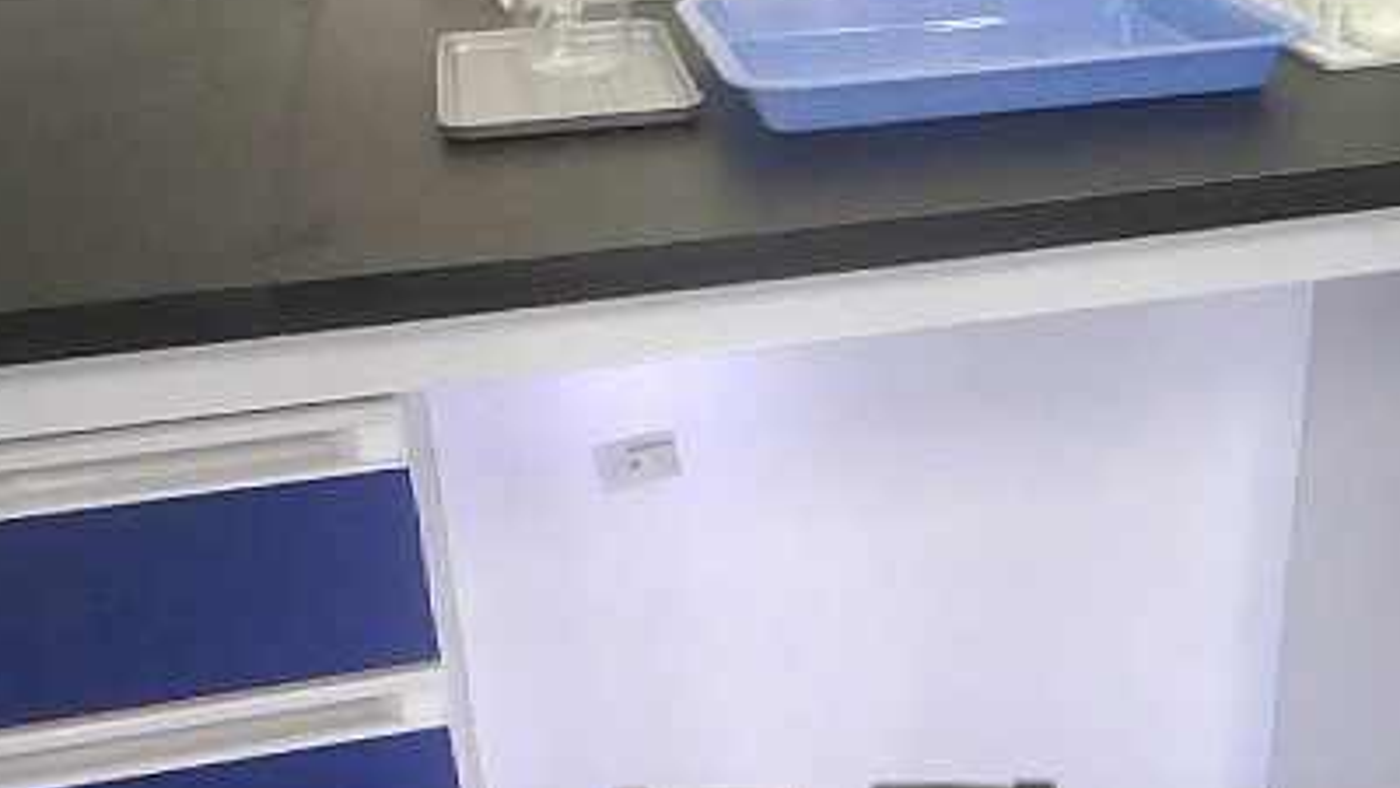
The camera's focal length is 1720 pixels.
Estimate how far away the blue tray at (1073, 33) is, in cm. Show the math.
Physical size: about 32.8 cm
Edges: (713, 65), (1281, 16)
Apparent size = sqrt((1281 - 713)^2 + (65 - 16)^2) = 570 px
Distance = focal length * physical size / apparent size = 1720 * 32.8 / 570 = 99.0 cm
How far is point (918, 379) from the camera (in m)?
1.25
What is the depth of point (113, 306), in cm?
72.9
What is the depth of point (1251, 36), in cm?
99.4
